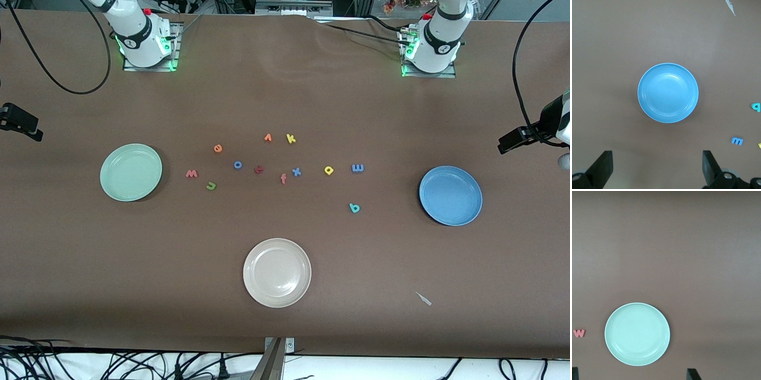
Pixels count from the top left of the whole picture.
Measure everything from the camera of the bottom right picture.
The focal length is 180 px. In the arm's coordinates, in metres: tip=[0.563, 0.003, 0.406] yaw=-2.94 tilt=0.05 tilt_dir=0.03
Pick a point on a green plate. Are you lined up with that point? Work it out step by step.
Green plate: at (637, 334)
Going straight down, the gripper lands at: (648, 311)
Error right in the picture ≈ -0.035 m
Error up in the picture ≈ -0.072 m
Picture right, in the arm's axes = (cos(yaw), sin(yaw)) = (cos(-2.94), sin(-2.94)) = (-0.980, -0.200)
Picture up, in the arm's axes = (-sin(yaw), cos(yaw)) = (0.200, -0.980)
Move = error right * picture right + error up * picture up = -0.035 * (-0.980, -0.200) + (-0.072) * (0.200, -0.980) = (0.020, 0.078) m
New position = tip + move = (0.563, 0.003) + (0.020, 0.078) = (0.583, 0.081) m
Length of the move = sqrt(0.020^2 + 0.078^2) = 0.081 m
Lined up (within 0.02 m)? 0.081 >= 0.02, so no
